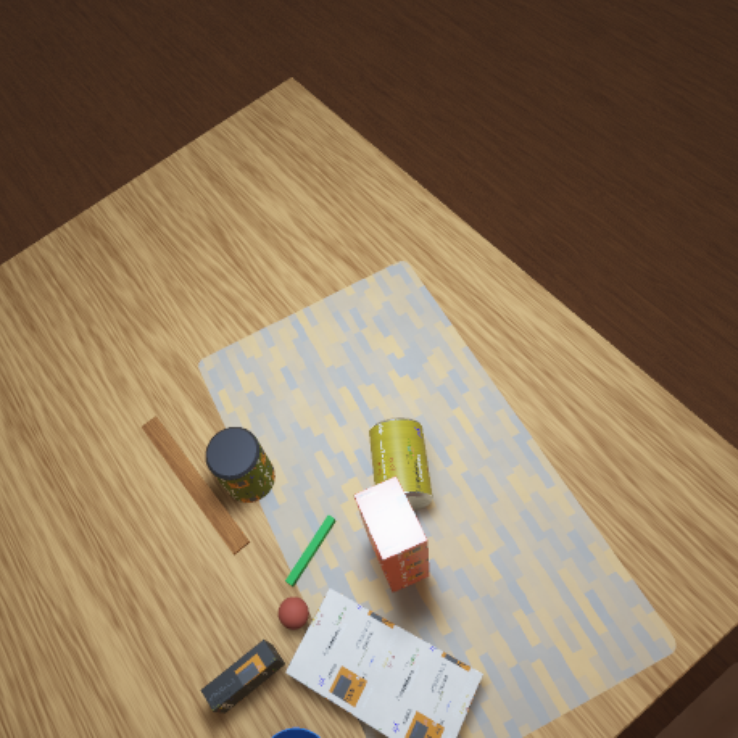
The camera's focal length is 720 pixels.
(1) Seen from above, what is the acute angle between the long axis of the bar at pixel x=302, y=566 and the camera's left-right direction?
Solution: around 58 deg
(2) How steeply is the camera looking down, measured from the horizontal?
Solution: around 63 deg
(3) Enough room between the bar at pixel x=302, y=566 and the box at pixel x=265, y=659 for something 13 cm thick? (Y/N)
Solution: N
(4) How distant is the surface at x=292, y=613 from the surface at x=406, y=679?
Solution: around 16 cm
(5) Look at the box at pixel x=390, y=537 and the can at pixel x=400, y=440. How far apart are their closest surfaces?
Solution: around 1 cm
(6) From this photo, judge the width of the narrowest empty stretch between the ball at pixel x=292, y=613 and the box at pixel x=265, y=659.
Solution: around 3 cm
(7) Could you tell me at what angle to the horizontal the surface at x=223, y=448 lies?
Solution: around 0 deg
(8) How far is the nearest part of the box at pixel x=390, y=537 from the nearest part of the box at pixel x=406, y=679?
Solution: around 4 cm
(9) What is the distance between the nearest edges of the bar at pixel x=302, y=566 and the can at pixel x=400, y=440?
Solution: around 6 cm
